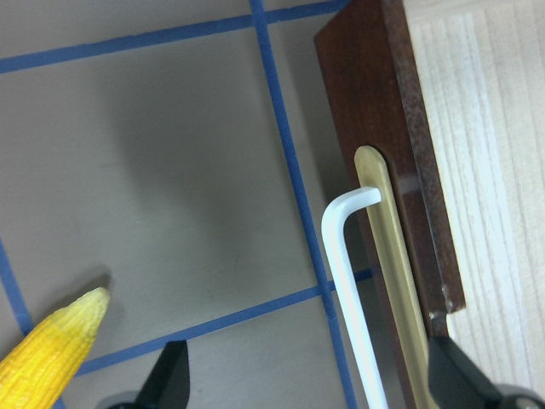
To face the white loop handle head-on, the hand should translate 2.9 centimeters to the right and 5.5 centimeters up.
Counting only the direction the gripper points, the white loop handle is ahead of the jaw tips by 5.1 centimeters.
